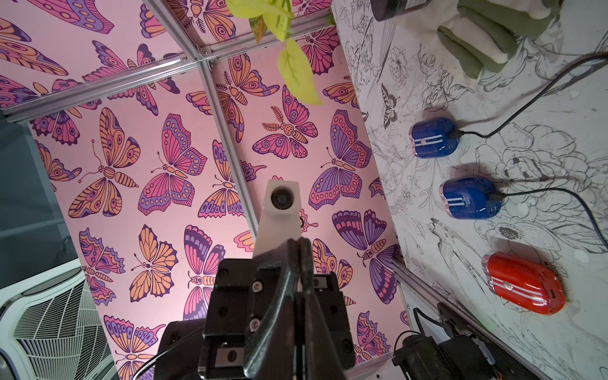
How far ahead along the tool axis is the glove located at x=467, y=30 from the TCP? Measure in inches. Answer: 8.5
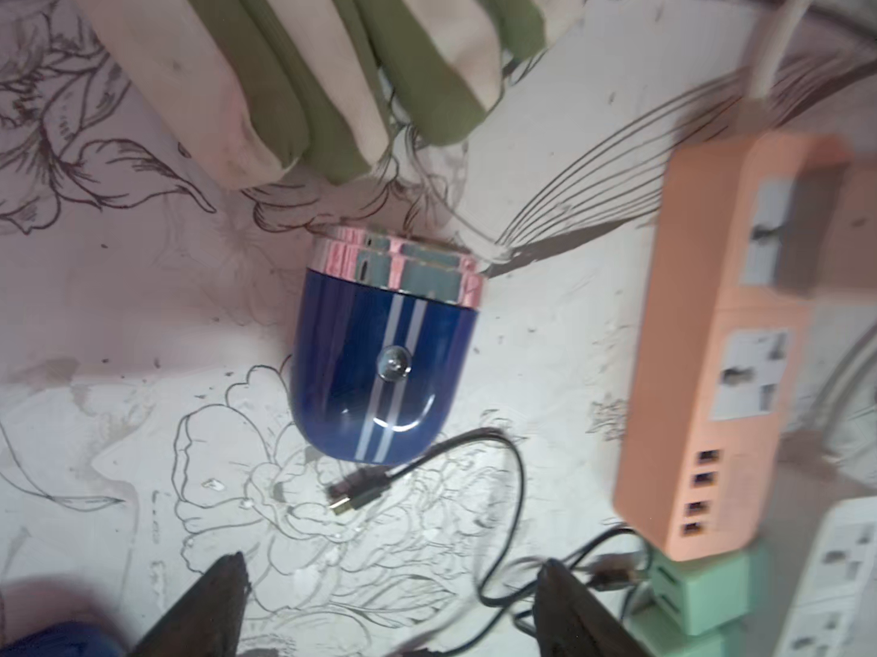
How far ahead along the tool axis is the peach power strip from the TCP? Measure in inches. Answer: 3.0
